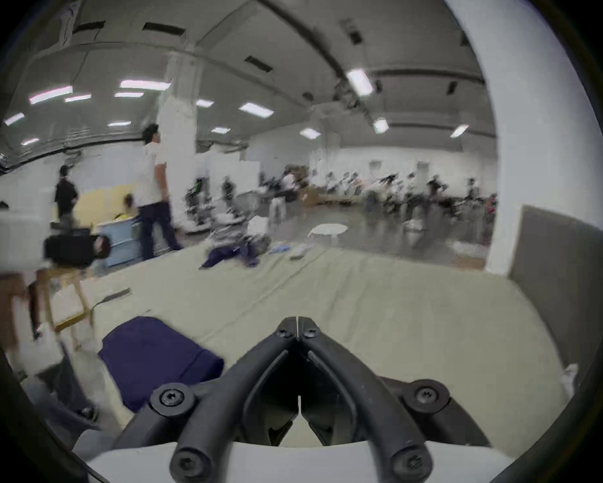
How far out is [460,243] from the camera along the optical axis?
8.554 ft

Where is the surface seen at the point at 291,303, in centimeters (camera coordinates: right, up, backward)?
(-3.2, -19.9, -57.0)

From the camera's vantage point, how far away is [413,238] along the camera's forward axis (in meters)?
2.645

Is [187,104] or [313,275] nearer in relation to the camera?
[313,275]

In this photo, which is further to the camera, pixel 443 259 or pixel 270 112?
pixel 270 112

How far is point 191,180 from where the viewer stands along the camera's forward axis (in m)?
3.946

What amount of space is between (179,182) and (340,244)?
394.8 centimetres

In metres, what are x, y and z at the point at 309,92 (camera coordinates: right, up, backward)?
(0.369, 6.661, -6.537)

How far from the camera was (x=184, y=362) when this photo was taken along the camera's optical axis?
0.274m

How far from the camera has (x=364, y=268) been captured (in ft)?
2.651

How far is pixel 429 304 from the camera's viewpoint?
0.502 meters

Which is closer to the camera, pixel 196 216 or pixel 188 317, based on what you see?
pixel 188 317

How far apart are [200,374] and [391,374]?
15.11 inches

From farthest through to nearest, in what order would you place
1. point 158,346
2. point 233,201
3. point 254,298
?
point 233,201 > point 254,298 > point 158,346

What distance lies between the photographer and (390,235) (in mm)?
3265

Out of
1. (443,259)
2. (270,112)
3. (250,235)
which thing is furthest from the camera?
(270,112)

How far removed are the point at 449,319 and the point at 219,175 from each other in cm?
566.0

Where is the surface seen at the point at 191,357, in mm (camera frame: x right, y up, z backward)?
(-226, -242, -290)

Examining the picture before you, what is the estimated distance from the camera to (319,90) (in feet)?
20.587

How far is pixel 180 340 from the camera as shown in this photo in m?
0.329

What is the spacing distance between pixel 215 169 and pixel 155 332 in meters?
5.349

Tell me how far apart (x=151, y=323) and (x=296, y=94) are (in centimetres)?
936.6

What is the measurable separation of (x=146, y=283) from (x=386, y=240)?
317.7cm
